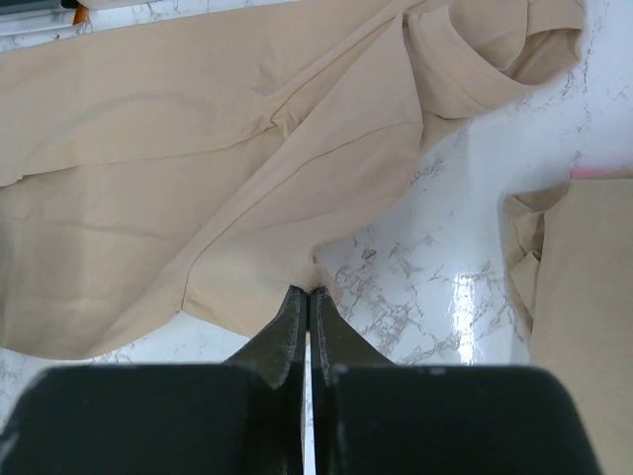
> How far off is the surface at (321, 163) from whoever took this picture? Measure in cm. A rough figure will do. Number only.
24
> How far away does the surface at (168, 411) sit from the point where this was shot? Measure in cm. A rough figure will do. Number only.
3
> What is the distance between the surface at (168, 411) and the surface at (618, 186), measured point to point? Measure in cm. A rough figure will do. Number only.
29
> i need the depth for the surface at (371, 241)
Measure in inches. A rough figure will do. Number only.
13
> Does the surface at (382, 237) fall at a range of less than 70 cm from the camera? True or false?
true
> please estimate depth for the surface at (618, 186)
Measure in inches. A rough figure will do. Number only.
9
